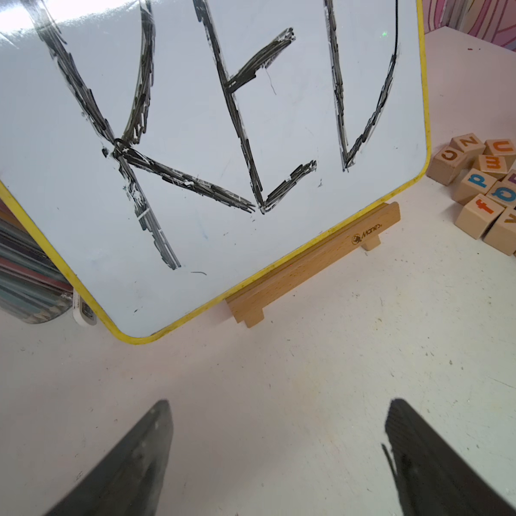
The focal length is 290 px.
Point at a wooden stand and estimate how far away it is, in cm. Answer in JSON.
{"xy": [247, 302], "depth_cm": 24.8}
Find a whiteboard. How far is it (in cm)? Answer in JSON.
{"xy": [273, 106], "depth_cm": 22.2}
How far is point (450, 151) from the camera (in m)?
0.363
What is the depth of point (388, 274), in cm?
30.9
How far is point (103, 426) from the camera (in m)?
0.255
